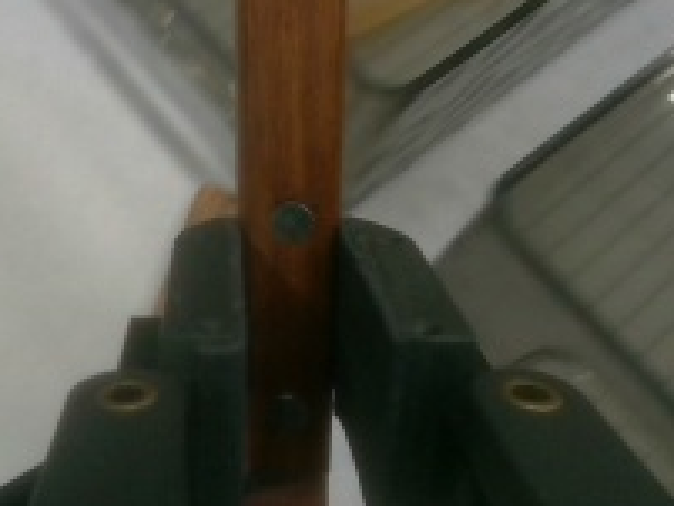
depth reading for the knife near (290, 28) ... 3.2 inches
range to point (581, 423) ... 2.7 inches
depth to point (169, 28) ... 9.2 inches
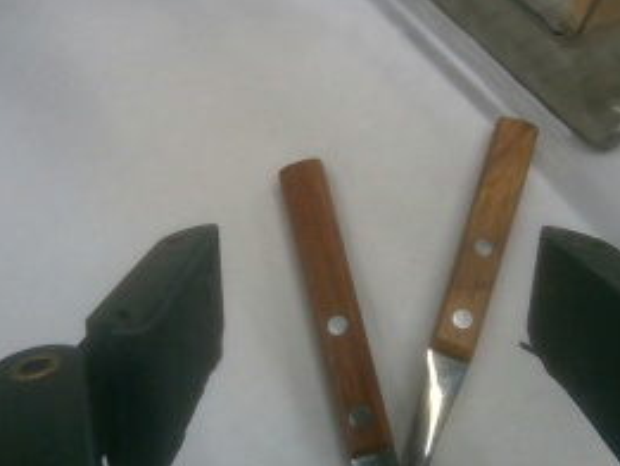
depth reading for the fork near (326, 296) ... 6.4 inches
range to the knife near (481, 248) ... 6.6 inches
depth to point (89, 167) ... 7.7 inches
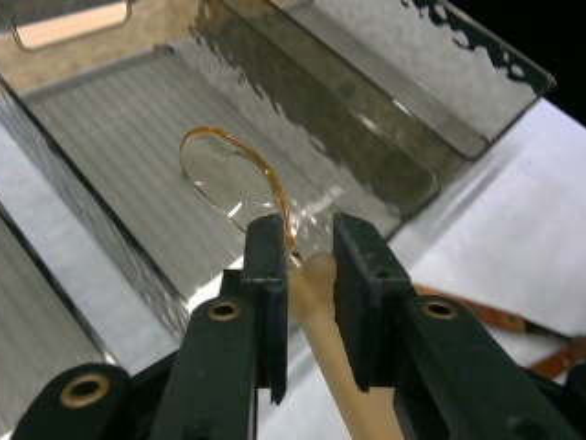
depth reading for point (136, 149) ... 11.0 inches
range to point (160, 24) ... 12.9 inches
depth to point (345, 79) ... 10.8 inches
